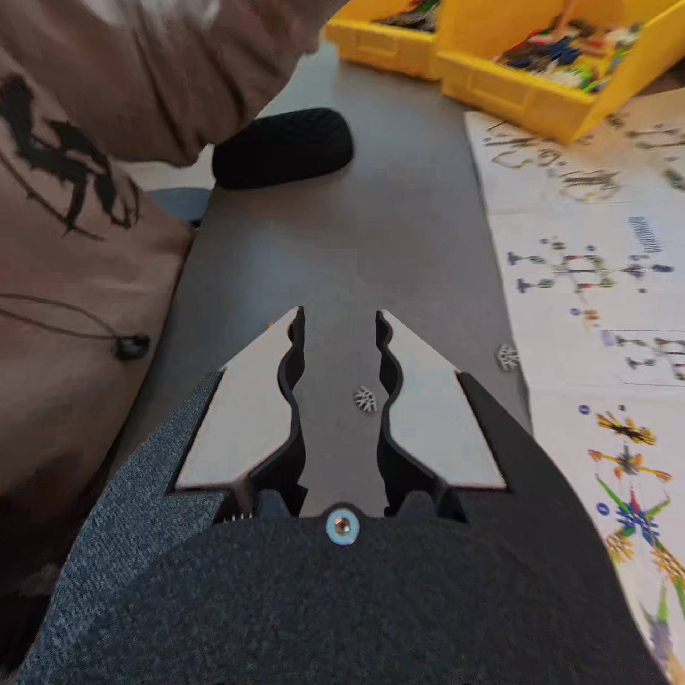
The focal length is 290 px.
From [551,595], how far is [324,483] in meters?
0.180

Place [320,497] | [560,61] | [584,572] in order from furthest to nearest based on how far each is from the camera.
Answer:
[560,61] → [320,497] → [584,572]

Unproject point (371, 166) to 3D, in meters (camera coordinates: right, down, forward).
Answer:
(0.036, -0.216, 0.352)

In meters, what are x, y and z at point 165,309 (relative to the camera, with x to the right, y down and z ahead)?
(-0.170, -0.032, 0.276)

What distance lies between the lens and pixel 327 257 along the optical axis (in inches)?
11.73

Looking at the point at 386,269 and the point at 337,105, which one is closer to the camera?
the point at 386,269

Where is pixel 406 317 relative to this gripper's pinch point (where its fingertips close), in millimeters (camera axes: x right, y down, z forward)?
(58, -8, 104)

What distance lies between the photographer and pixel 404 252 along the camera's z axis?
289 mm

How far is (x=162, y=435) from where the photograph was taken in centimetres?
7.3

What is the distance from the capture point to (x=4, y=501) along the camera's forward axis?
19.8cm

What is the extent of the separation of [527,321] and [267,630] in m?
0.266

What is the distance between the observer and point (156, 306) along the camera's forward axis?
263 millimetres

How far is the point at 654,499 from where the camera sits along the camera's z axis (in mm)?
179

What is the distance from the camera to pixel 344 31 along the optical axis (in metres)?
0.428

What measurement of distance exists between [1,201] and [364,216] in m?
0.279

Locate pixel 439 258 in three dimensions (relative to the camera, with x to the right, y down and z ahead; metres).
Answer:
(0.094, -0.082, 0.280)

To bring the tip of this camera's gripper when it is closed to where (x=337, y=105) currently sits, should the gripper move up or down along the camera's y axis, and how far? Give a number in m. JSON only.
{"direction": "up", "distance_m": 0.334}

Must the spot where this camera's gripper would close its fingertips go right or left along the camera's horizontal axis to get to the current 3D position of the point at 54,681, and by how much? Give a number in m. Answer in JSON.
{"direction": "left", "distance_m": 0.038}

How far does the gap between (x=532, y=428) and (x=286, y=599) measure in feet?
0.714

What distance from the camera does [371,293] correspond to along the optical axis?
272mm

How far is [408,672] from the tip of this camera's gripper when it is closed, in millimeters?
129

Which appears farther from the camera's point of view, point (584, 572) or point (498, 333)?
point (498, 333)

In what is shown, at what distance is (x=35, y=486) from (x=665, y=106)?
709mm

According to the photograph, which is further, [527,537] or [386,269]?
[386,269]

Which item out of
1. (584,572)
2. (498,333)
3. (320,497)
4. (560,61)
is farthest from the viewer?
(560,61)

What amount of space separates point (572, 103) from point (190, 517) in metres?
0.442

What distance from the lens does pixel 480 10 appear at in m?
0.357
